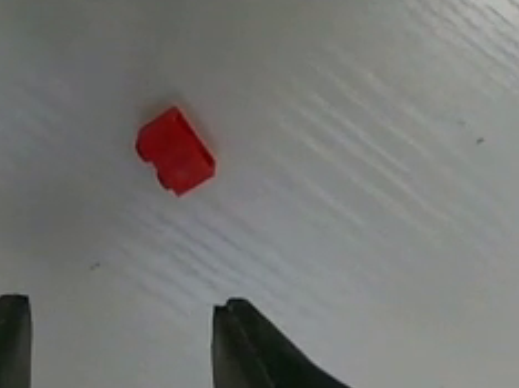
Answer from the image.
Q1. Quick check: width of the tiny red lego at pixel (167, 145) in centimetres? Return JSON.
A1. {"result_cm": 1.1}

Q2. Work out how long the tiny red lego at pixel (167, 145) is. [centimetres] Return JSON.
A2. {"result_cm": 1.7}

